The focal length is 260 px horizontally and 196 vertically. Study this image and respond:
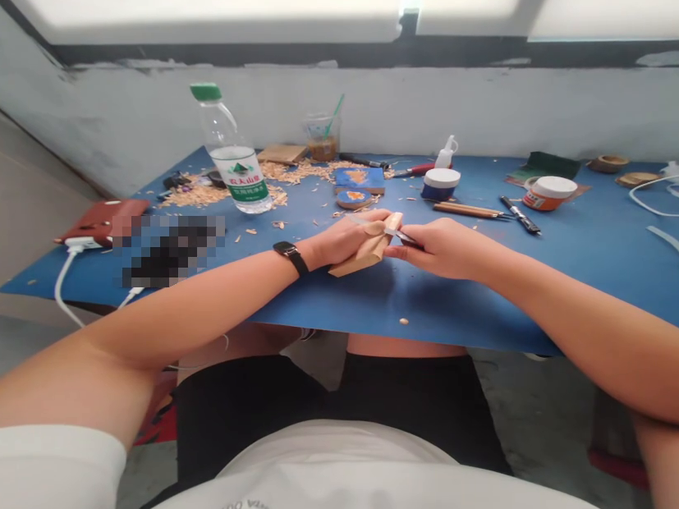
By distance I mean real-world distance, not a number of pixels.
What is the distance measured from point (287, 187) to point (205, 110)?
22.1 cm

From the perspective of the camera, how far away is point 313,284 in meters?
0.338

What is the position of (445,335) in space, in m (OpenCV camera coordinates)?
(0.124, 0.125, 0.284)

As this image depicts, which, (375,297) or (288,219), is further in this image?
(288,219)

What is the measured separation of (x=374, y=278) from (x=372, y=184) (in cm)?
28.4

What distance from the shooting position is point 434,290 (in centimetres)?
32.8

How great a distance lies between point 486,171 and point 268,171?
19.71 inches

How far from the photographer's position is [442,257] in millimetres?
262

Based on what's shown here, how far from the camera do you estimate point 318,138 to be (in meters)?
0.606

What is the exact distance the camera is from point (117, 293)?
1.209ft

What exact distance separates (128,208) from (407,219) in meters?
0.496

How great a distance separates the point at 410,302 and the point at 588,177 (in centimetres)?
59.5

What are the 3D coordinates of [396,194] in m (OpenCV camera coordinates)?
(0.115, -0.156, 0.512)

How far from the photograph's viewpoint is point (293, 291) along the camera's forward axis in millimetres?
331

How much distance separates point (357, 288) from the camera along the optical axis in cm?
33.4

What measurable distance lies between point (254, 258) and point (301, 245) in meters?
0.059

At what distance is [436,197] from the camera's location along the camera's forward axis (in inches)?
18.91

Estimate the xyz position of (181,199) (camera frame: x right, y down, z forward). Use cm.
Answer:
(-31.3, -14.3, 53.6)

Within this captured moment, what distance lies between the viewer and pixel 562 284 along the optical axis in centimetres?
22.9
